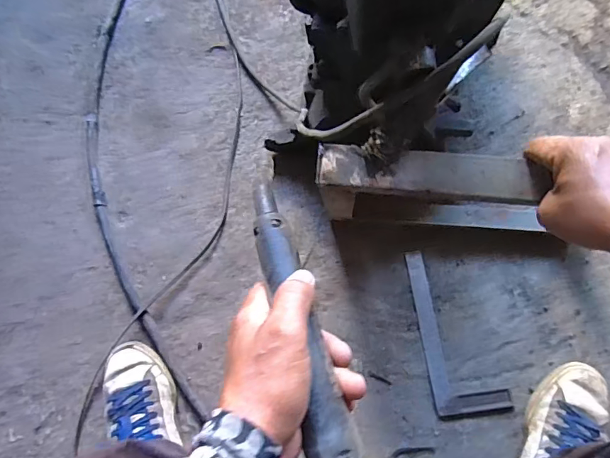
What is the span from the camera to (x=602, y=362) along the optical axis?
2.277 feet

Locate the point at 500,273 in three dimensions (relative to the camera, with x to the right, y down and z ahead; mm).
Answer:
(316, 71, 739)

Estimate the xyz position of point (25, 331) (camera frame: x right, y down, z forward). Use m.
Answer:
(-0.459, 0.169, 0.762)

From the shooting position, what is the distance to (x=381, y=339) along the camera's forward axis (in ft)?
2.368

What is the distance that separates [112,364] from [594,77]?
38.26 inches

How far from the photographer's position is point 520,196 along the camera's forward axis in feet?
1.311

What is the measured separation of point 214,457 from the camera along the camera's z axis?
0.248 m

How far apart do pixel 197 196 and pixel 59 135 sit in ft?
0.949

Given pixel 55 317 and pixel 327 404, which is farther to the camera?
pixel 55 317

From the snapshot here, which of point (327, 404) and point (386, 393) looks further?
point (386, 393)

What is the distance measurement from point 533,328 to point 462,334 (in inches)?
4.34

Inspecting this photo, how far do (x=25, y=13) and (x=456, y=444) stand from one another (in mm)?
1139

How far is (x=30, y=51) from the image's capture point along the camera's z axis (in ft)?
2.994

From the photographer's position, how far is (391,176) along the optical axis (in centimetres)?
41.0

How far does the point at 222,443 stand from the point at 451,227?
592mm

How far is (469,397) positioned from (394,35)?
0.548 m

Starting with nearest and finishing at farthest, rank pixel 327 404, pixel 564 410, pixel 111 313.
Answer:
pixel 327 404 → pixel 564 410 → pixel 111 313

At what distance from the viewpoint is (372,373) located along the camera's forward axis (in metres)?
0.707

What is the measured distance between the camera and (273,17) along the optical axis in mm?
912

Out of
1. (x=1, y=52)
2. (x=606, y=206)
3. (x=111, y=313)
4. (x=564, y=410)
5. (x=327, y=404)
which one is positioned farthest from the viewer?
(x=1, y=52)

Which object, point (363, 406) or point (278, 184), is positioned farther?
point (278, 184)

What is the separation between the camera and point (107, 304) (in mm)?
764

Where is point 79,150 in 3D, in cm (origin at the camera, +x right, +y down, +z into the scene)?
(-41.4, -14.3, 83.5)
